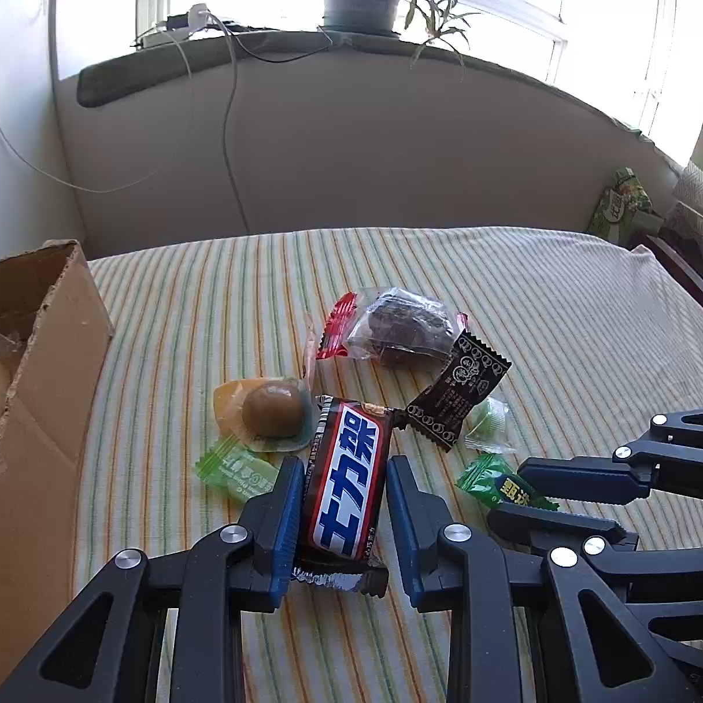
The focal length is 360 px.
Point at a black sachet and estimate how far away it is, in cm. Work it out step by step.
Position in the image: (459, 404)
Opposite edges: (420, 433), (486, 344)
Span in pixels = sqrt((486 - 420)^2 + (433 - 344)^2) = 111 px
Physical span: about 5.1 cm
Depth = focal length * physical span / span in pixels = 360 * 5.1 / 111 = 16.5 cm
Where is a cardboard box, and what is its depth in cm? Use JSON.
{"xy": [40, 407], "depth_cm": 9.8}
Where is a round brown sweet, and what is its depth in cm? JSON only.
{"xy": [272, 410], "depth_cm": 14.5}
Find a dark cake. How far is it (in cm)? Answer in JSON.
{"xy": [399, 332], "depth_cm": 16.3}
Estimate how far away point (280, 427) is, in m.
0.146
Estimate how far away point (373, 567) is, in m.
0.100
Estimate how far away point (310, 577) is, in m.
0.094
